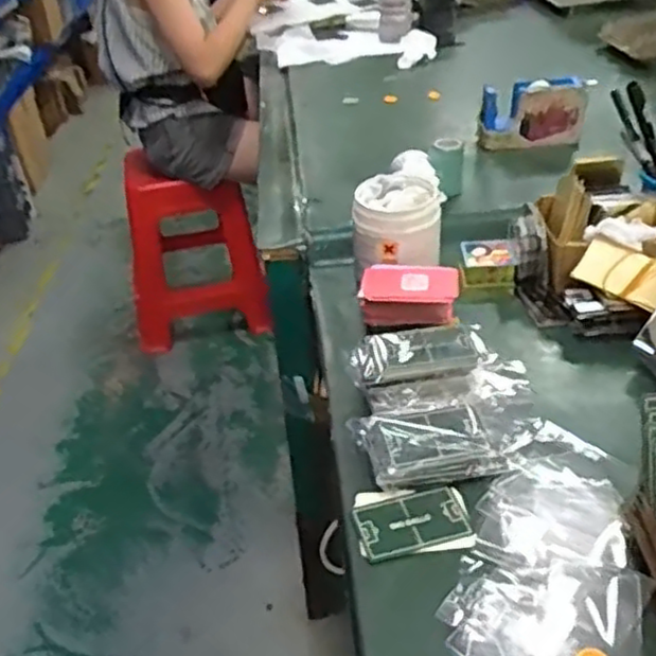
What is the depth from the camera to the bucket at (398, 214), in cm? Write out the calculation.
Edge pixels: (408, 150), (408, 265)
Real span parallel to the image plane ≈ 12.9 cm
Apparent span = 265 − 150 = 115 px
Focal length ≈ 740 px
Depth = focal length × real span ÷ apparent span = 740 × 12.9 ÷ 115 = 83.0 cm
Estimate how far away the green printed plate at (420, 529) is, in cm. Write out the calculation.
Edge pixels: (355, 531), (468, 511)
Real span parallel to the image plane ≈ 8.9 cm
Apparent span = √((468 − 355)² + (531 − 511)²) = 115 px
Depth = focal length × real span ÷ apparent span = 740 × 8.9 ÷ 115 = 57.3 cm
